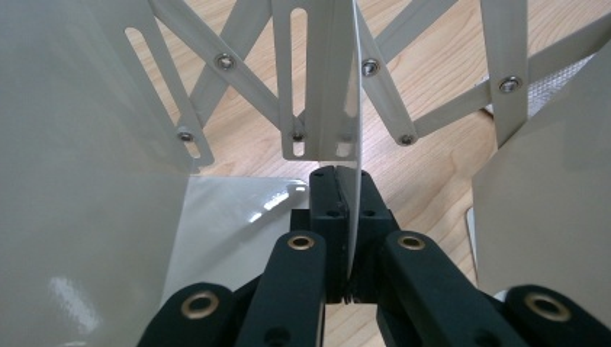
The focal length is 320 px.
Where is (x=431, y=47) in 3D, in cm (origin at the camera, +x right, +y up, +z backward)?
(11.9, 11.9, -29.5)

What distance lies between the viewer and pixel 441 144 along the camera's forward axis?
0.241 m

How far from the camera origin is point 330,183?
0.110 metres

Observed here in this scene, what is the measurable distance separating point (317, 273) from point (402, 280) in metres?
0.017

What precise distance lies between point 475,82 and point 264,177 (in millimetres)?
202

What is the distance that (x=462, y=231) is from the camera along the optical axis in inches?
8.19

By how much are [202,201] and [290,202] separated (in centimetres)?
6.1

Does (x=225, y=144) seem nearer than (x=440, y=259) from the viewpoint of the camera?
No

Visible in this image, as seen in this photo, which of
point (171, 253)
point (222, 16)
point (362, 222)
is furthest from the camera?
point (222, 16)

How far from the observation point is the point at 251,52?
28.7 cm

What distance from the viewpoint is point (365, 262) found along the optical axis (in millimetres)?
83

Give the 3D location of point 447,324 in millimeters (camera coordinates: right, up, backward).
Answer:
(23, -24, -50)

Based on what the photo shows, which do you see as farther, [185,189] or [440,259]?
[185,189]

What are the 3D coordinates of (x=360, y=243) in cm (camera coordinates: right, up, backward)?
(1.4, -1.8, -8.2)

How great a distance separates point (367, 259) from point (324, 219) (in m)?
0.015

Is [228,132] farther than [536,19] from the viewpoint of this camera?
No

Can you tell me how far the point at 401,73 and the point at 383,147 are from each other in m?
0.083

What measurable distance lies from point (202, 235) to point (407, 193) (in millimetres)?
142

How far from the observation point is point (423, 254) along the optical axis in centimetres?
6.8

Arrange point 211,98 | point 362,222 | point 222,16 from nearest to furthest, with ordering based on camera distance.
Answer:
1. point 362,222
2. point 211,98
3. point 222,16

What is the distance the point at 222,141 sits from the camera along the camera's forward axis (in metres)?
0.239

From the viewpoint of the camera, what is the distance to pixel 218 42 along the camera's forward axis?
0.328 ft

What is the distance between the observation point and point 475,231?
198 millimetres
